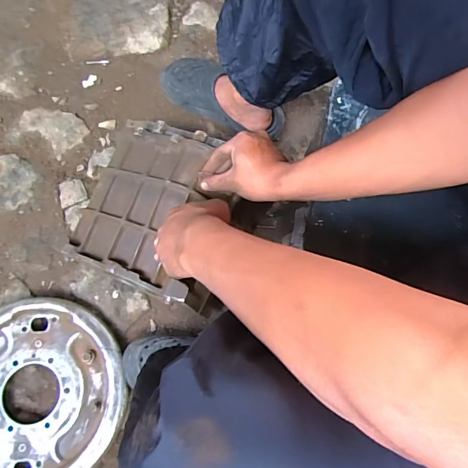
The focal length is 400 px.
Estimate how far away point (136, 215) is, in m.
0.570
